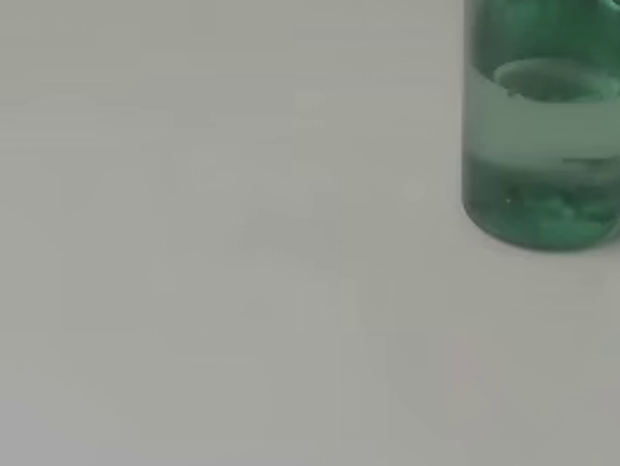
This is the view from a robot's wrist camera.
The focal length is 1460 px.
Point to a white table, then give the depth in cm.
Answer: <8, 246>, 47.9 cm
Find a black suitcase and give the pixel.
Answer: This photo doesn't show any black suitcase.
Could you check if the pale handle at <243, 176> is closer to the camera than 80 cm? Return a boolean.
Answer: I can't answer that: there isn't a pale handle in the photo.
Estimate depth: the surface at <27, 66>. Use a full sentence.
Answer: Relative to the camera, the surface at <27, 66> sits at a depth of 54.4 cm.
